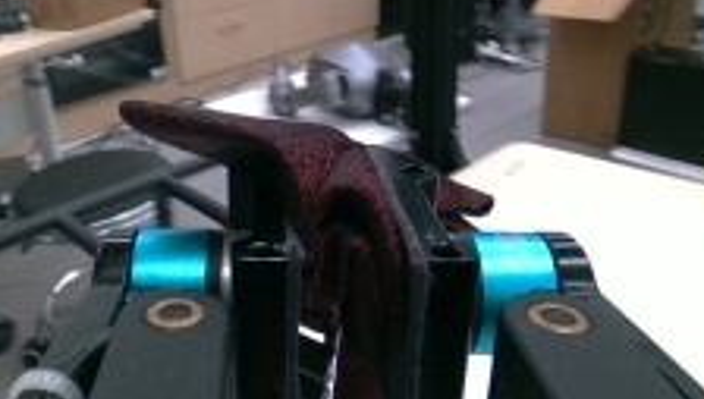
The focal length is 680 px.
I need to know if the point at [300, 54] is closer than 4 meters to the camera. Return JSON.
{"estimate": true}
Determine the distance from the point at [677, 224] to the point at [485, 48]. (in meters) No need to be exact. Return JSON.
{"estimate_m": 2.9}
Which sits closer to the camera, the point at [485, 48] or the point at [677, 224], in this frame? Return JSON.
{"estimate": "point at [677, 224]"}
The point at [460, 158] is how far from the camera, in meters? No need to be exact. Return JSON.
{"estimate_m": 1.6}
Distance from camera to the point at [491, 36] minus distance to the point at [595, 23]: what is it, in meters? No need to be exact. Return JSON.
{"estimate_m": 1.4}
